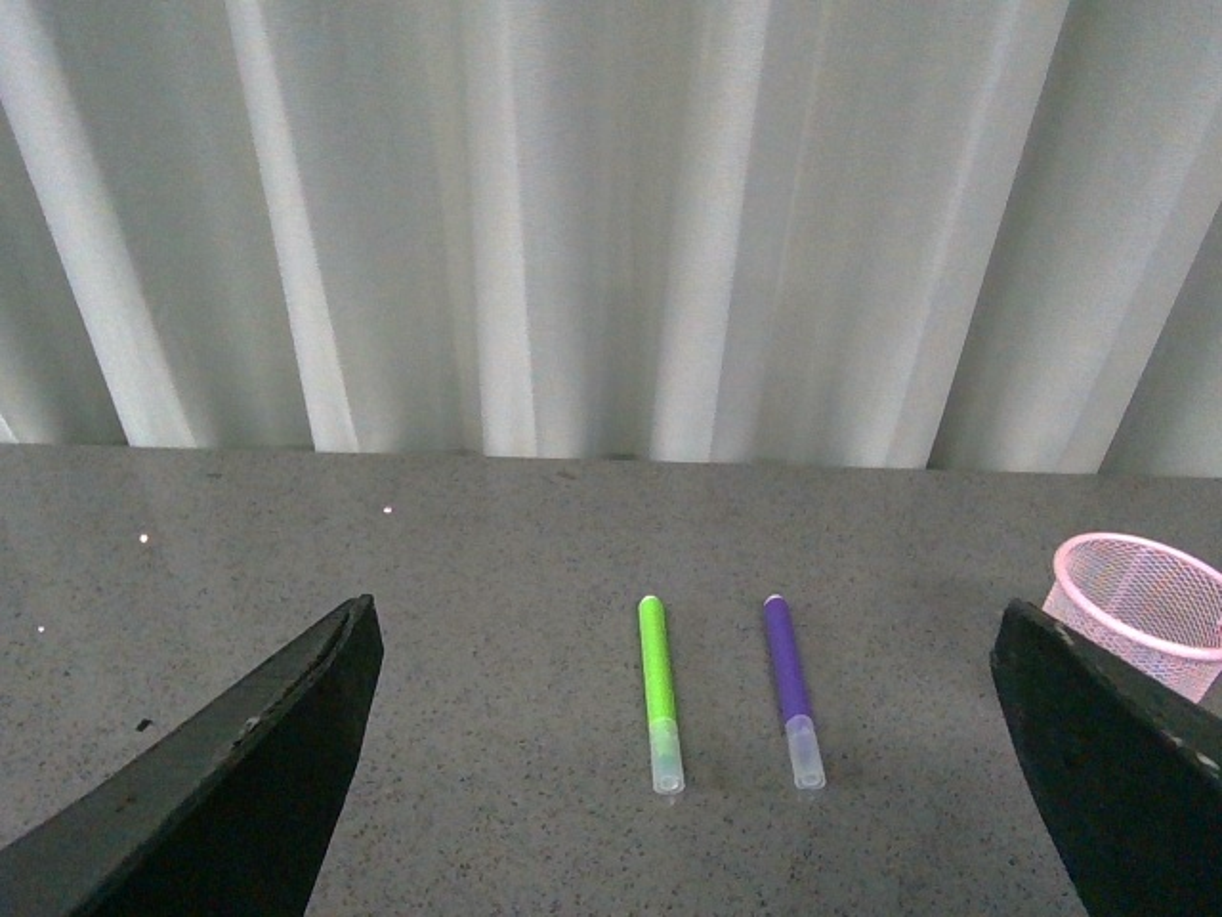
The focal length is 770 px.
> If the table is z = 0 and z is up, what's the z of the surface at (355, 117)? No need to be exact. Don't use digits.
twenty-six centimetres
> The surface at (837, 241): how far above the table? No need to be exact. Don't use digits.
eighteen centimetres
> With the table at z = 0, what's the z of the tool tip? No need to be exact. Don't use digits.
twenty-six centimetres
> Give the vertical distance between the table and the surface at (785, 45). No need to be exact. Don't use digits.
thirty-two centimetres
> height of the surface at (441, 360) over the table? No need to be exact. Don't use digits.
seven centimetres
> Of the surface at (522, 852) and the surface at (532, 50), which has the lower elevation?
the surface at (522, 852)
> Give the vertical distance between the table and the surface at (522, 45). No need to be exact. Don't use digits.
thirty-one centimetres
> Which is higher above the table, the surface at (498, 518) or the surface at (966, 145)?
the surface at (966, 145)
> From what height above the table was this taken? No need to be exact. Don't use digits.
thirty-three centimetres
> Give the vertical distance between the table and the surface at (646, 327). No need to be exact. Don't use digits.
eleven centimetres
